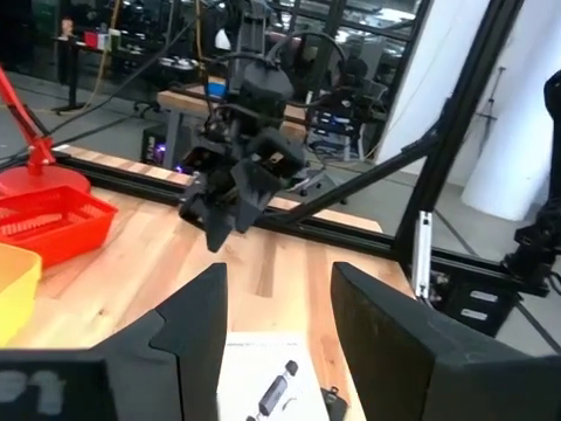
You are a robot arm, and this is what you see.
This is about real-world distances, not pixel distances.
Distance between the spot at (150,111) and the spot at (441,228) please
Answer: It's about 3.78m.
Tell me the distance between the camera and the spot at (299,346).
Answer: The camera is 0.35m from the spot at (299,346).
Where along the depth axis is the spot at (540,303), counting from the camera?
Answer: 2.65m, roughly.
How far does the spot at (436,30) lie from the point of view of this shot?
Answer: Roughly 3.76m from the viewpoint.
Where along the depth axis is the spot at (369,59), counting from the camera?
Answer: Somewhere near 3.92m.
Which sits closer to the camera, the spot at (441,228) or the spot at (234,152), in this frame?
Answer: Looks like the spot at (234,152).
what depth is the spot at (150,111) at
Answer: Close to 4.93m.
